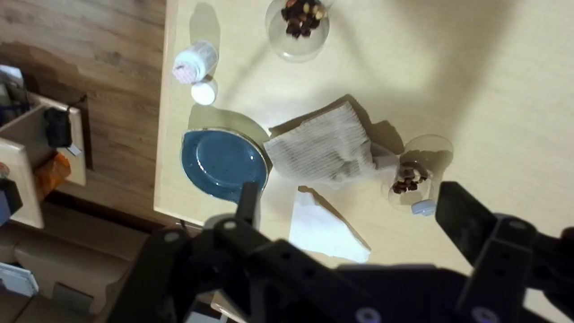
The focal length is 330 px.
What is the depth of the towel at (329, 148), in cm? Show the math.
True size ≈ 13.2 cm
Edge pixels: (314, 117), (345, 182)
Apparent size = √((345 - 314)² + (182 - 117)²) = 72 px
Depth = focal length · true size / apparent size = 330 · 13.2 / 72 = 60.5 cm
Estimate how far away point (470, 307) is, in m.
0.071
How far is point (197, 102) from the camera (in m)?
0.623
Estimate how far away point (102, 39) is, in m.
1.353
